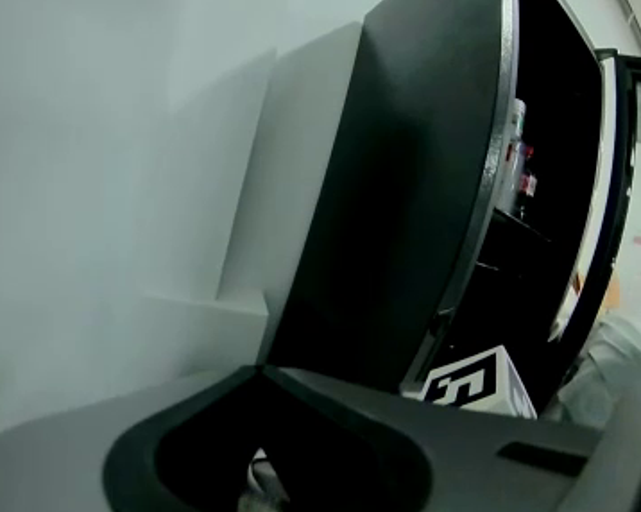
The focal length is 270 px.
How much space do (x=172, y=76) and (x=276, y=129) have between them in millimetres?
221

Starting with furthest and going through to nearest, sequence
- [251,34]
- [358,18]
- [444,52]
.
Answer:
[358,18] > [251,34] > [444,52]

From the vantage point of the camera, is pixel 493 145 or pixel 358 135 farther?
pixel 358 135

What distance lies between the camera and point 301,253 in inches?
23.46

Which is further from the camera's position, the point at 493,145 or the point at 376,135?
the point at 376,135

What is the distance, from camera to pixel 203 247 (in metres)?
0.439

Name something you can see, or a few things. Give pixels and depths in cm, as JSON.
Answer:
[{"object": "black fridge", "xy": [427, 194], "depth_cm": 31.9}]

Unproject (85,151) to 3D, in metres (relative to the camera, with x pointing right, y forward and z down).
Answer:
(-0.347, 0.290, -0.158)

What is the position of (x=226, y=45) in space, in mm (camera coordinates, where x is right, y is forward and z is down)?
(-136, 348, -344)

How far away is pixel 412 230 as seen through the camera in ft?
1.092

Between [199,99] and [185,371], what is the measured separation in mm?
512

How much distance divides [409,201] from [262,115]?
0.327 metres

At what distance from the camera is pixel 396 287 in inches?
13.48

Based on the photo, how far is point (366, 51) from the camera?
18.62 inches

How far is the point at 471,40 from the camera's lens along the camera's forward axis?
0.255 meters

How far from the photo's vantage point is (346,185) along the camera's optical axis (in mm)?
485

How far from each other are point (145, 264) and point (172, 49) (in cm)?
35.4

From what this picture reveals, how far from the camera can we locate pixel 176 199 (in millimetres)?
393
